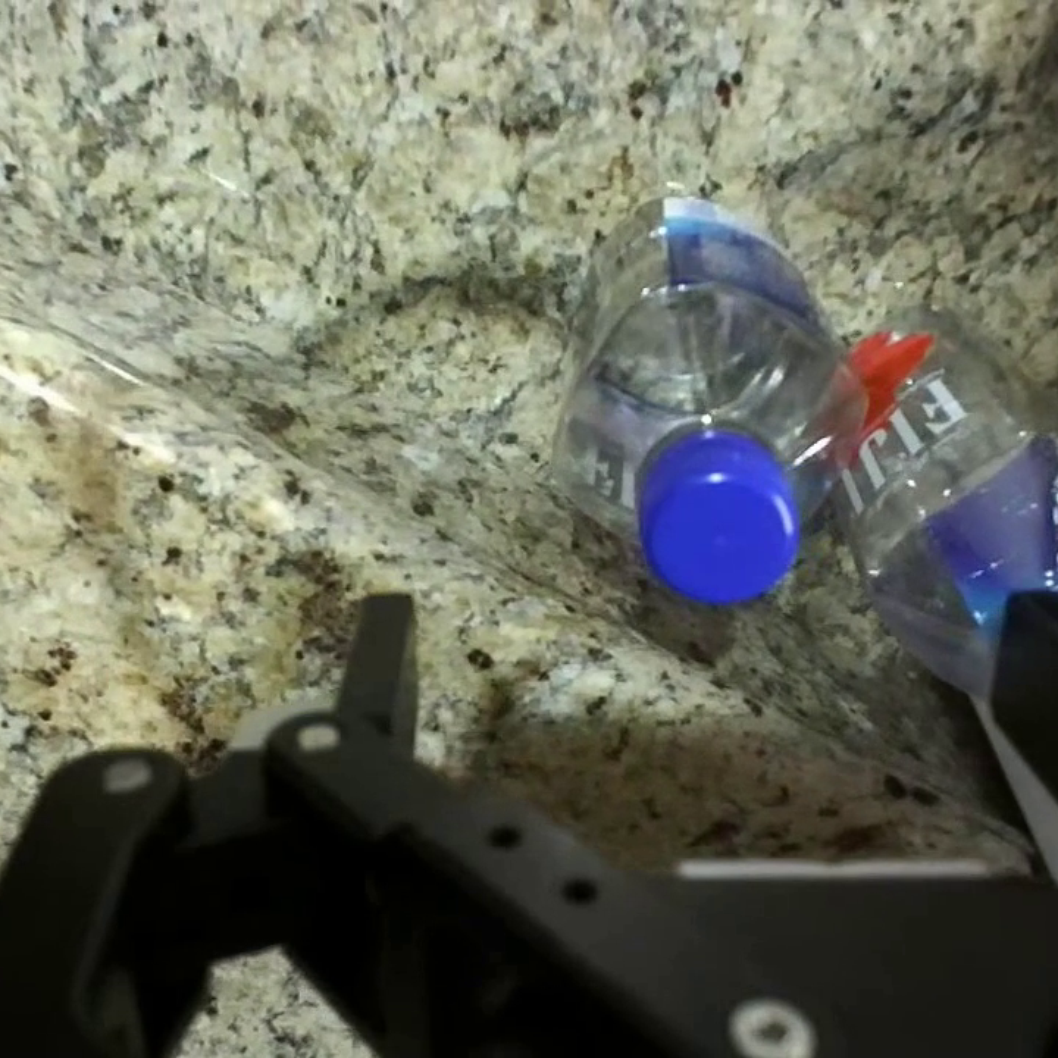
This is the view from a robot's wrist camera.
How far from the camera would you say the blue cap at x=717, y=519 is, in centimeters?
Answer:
Looks like 19.8 cm.
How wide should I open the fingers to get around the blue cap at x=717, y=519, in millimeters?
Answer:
Around 28 mm across.
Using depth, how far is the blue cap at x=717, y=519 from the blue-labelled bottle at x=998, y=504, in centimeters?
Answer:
8.2 cm
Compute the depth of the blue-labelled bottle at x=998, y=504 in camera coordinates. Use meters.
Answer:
That's 0.240 m.
